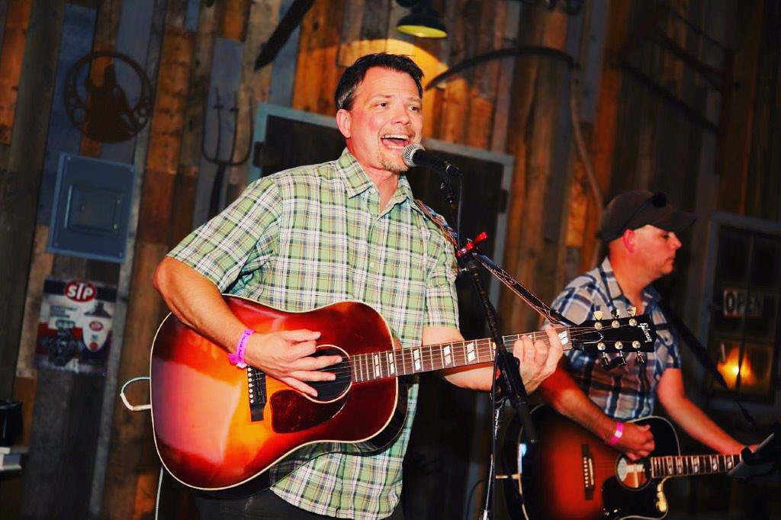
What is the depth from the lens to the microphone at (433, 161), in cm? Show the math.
Edges: (402, 156), (459, 170)
Actual span across the view ≈ 17.1 cm
Span in pixels = √((459 - 402)² + (170 - 156)²) = 59 px
Focal length ≈ 880 px
Distance = focal length · actual span / span in pixels = 880 · 17.1 / 59 = 255.1 cm
